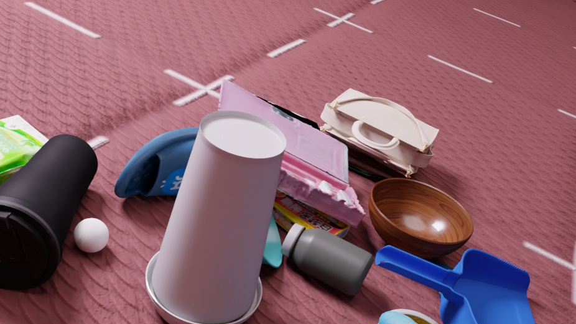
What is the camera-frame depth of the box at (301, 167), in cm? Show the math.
Edges: (224, 81), (356, 225)
Real size across the view ≈ 27.4 cm
Apparent size = √((356 - 224)² + (225 - 81)²) = 195 px
Focal length ≈ 570 px
Distance = focal length × real size / apparent size = 570 × 27.4 / 195 = 80.1 cm
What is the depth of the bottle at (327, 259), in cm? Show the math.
Edges: (285, 237), (365, 277)
Real size across the view ≈ 11.3 cm
Apparent size = √((365 - 285)² + (277 - 237)²) = 89 px
Distance = focal length × real size / apparent size = 570 × 11.3 / 89 = 72.4 cm
